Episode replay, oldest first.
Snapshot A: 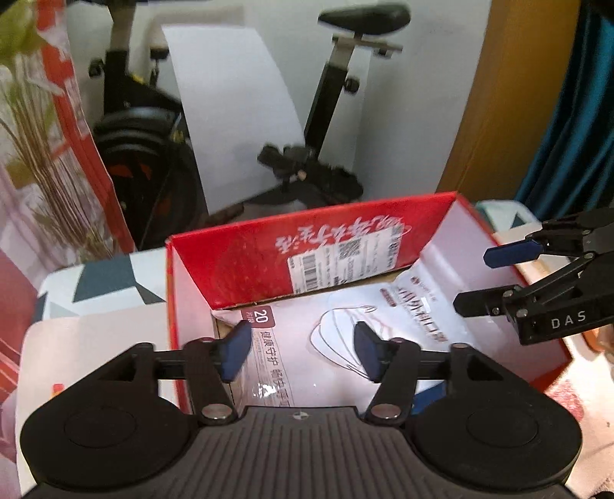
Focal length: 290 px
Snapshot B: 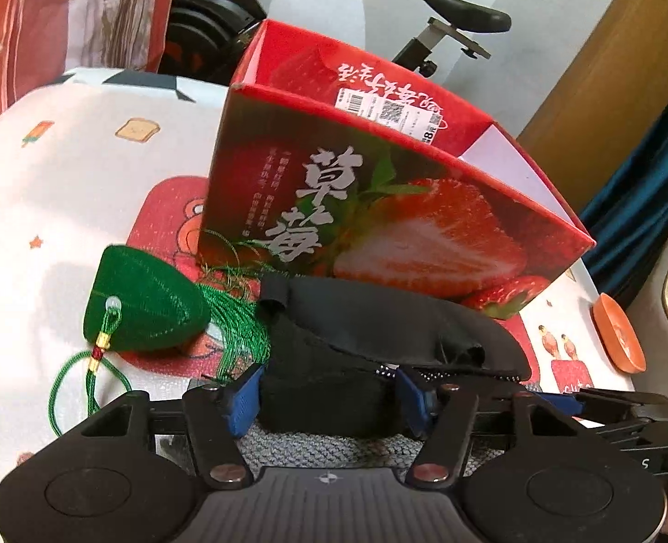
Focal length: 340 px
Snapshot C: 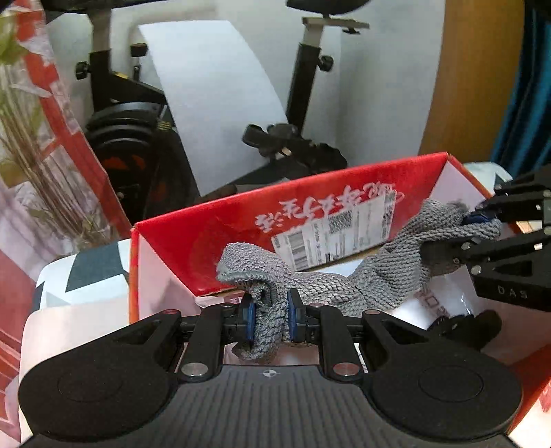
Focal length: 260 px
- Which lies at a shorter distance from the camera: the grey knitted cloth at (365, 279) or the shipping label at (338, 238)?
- the grey knitted cloth
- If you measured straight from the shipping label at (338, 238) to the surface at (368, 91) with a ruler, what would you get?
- around 80.2 centimeters
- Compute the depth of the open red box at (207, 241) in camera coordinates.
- around 20.5 centimeters
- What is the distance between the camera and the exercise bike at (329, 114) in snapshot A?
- around 77.1 centimeters
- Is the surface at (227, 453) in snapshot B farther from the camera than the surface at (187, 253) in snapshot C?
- nope
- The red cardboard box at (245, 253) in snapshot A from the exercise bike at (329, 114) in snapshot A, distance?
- around 67.3 centimeters
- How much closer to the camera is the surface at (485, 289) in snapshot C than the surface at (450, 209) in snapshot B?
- 9.7 centimeters
